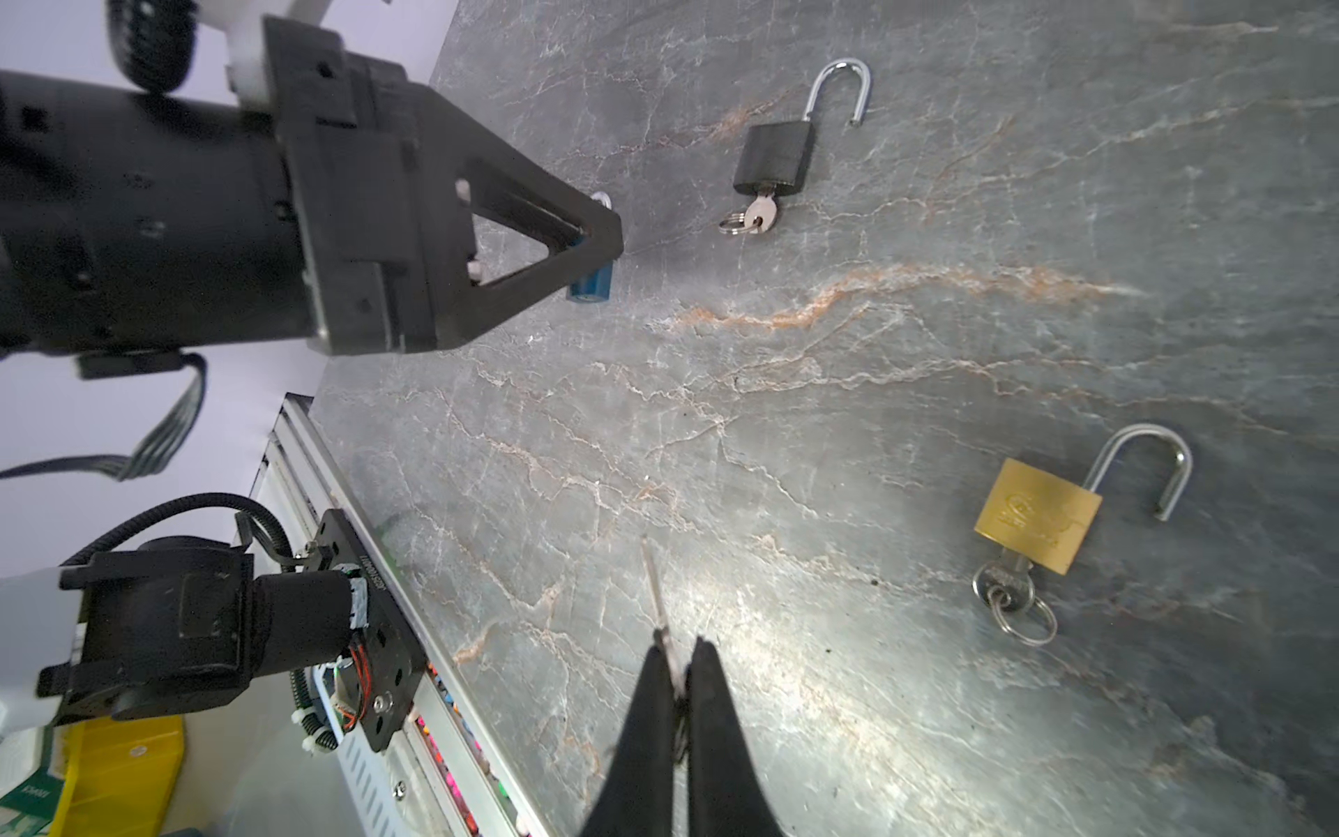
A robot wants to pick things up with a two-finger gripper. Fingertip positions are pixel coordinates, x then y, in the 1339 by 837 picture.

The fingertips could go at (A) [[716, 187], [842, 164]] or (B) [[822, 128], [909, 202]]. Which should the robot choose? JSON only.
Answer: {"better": "A", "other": "finger_hits_object"}

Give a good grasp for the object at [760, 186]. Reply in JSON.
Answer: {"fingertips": [[729, 169], [827, 179]]}

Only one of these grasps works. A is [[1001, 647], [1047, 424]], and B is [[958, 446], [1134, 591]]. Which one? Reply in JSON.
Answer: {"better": "B", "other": "blocked"}

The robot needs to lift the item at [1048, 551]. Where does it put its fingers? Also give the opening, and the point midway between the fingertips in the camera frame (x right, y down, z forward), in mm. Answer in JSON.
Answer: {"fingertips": [[971, 453], [1117, 581]], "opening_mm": 48, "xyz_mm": [112, 32, 146]}

